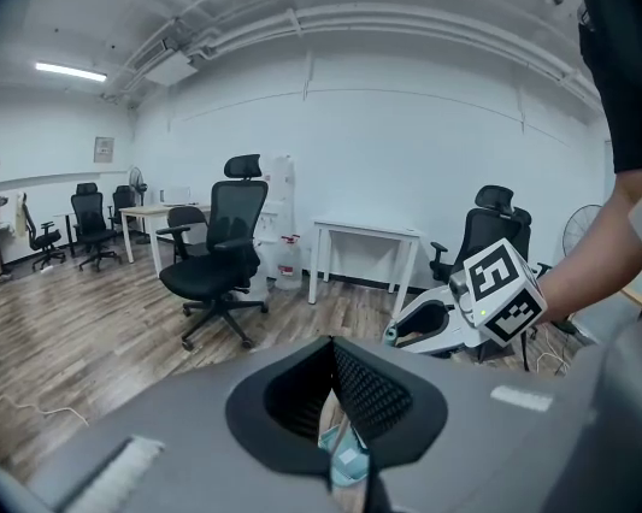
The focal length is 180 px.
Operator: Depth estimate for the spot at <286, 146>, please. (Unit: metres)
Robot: Somewhere near 1.808 m.
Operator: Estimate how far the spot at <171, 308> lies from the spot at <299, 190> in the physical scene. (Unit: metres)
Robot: Straight line: 1.670 m.
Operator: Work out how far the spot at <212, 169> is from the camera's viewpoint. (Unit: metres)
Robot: Approximately 2.127 m.
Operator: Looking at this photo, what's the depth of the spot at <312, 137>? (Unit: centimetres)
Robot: 171.2 cm or so.
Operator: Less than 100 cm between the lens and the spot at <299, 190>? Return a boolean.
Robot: false
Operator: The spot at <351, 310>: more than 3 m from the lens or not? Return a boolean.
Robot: false
